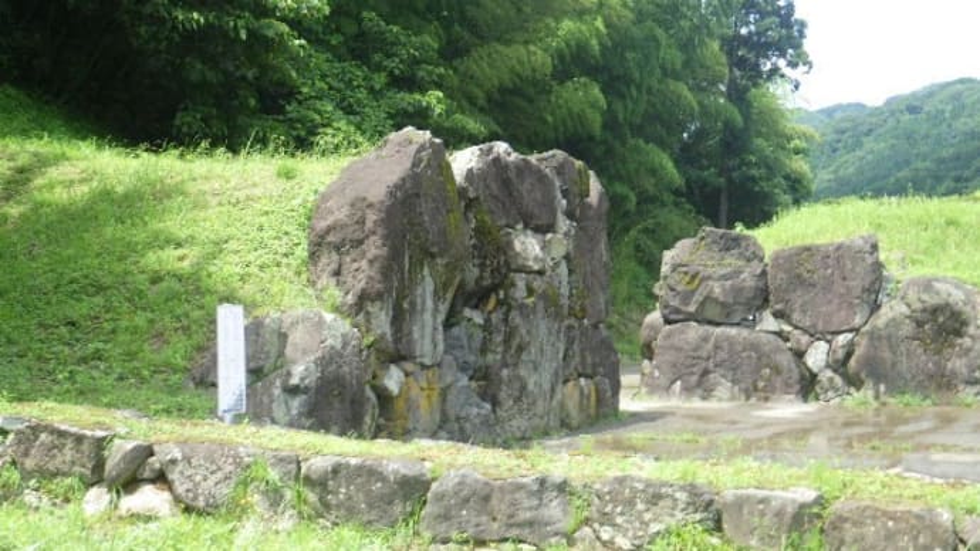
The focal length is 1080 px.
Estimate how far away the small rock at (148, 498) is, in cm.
471.5
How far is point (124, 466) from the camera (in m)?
4.777
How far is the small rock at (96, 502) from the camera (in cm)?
475.4
